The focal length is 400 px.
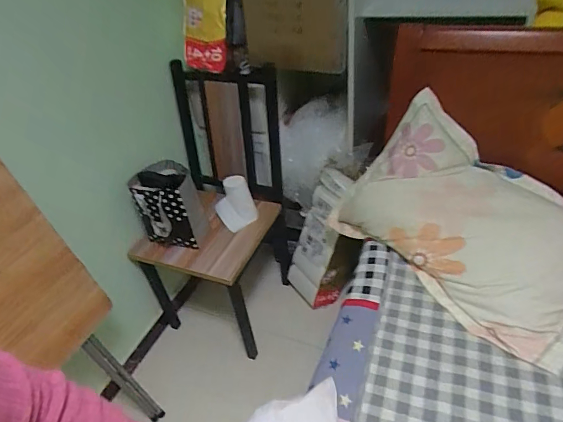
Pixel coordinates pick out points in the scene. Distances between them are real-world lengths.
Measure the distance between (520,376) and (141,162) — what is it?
1.238m

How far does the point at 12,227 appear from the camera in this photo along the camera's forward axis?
91.0 centimetres

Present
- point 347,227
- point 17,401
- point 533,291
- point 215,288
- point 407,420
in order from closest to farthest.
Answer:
point 17,401 → point 407,420 → point 533,291 → point 347,227 → point 215,288

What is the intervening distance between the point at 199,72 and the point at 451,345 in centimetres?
115.1

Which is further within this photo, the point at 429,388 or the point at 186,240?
the point at 186,240

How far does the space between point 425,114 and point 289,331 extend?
39.55 inches

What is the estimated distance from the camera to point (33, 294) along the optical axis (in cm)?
94.2

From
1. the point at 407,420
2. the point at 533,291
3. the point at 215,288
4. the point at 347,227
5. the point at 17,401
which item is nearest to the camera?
the point at 17,401

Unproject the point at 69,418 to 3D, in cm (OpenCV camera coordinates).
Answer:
(-18.3, 18.0, 34.5)

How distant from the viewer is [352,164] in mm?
1404

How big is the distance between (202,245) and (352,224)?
53.4cm

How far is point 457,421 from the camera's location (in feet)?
2.423

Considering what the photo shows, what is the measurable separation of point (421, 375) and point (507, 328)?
22.1 cm

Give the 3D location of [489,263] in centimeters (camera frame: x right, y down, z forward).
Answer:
(47.4, 12.0, 90.7)

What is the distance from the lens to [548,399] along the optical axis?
756 millimetres

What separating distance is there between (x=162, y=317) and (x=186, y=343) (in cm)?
17.3

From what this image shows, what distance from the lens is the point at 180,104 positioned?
150.3 centimetres

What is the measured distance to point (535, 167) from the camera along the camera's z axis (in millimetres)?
1116

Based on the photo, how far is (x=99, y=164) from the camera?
1.417 meters

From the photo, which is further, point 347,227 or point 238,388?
point 238,388

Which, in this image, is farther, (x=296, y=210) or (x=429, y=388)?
(x=296, y=210)

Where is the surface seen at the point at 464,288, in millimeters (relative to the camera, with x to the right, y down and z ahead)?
(424, 179, 922)

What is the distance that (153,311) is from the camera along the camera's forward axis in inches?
61.30
